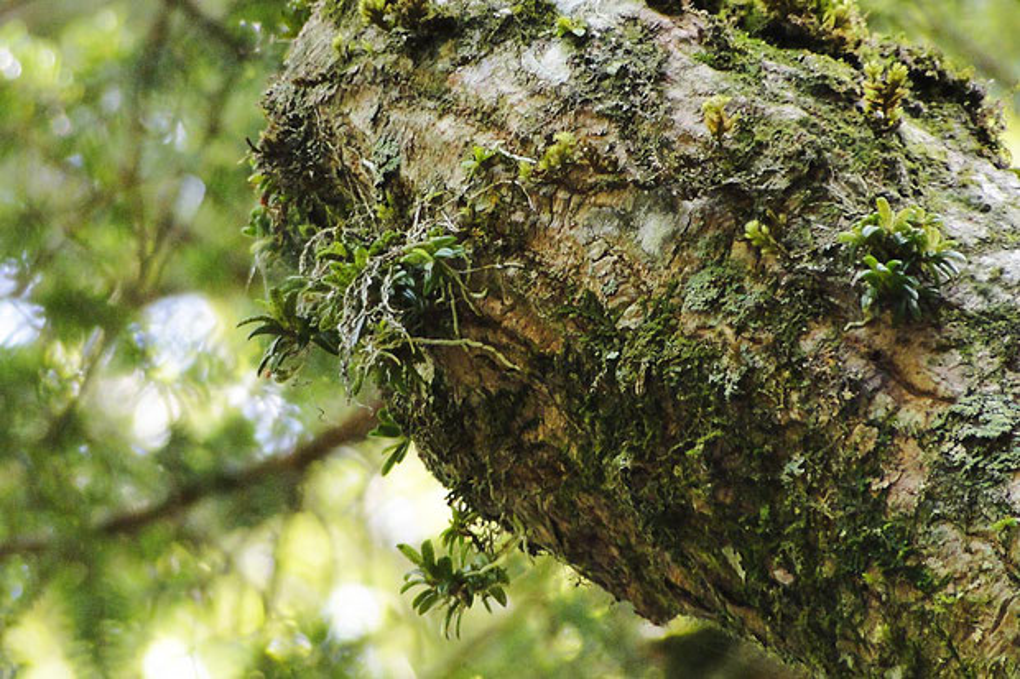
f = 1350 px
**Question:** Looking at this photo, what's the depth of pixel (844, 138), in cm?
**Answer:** The camera is 55.2 centimetres from pixel (844, 138).

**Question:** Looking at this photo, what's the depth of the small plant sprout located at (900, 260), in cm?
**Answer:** The camera is 50.6 centimetres from the small plant sprout located at (900, 260).

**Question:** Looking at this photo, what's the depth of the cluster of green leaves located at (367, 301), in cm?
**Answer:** The camera is 58.4 centimetres from the cluster of green leaves located at (367, 301).

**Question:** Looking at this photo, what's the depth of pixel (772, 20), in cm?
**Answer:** The camera is 61.7 centimetres from pixel (772, 20).

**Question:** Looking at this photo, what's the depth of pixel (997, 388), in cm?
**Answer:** The camera is 48.9 centimetres from pixel (997, 388).

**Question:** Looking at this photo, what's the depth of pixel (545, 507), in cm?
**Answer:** The camera is 60.1 centimetres from pixel (545, 507).

